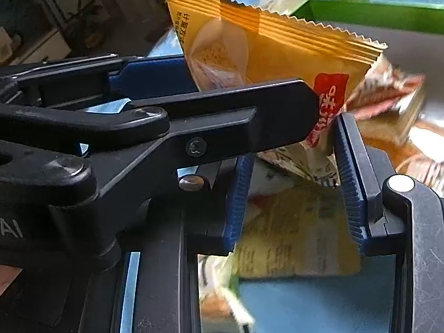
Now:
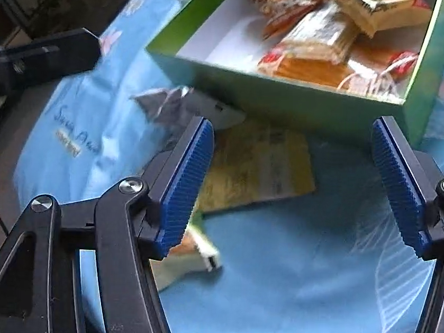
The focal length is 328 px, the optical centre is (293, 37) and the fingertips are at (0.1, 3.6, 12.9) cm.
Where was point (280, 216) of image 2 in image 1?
[322, 292]
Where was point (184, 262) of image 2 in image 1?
[216, 324]
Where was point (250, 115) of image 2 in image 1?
[299, 184]
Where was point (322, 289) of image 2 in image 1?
out of view
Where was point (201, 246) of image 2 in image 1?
[236, 313]
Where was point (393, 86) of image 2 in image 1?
out of view
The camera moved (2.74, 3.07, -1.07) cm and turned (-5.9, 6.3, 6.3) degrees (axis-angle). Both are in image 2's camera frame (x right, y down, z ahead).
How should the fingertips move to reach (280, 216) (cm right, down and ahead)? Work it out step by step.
In image 1: (322, 292)
Lens distortion: too large to triangulate
Depth by eye ≈ 21.0 cm
Right of the camera ≈ -0.9 cm
Down from the camera ≈ 12.8 cm
Offset = (right, down, depth) − fingertips = (-0.9, 12.8, 21.0) − (0.1, 3.6, 12.9) = (-1.0, 9.2, 8.1) cm
Is that point where the fingertips would close? no
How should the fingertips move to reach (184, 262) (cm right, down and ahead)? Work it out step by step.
In image 1: (216, 324)
Lens distortion: too large to triangulate
Depth by eye ≈ 18.7 cm
Right of the camera ≈ -7.9 cm
Down from the camera ≈ 16.3 cm
Offset = (right, down, depth) − fingertips = (-7.9, 16.3, 18.7) − (0.1, 3.6, 12.9) = (-8.0, 12.7, 5.8) cm
Is that point where the fingertips would close? no
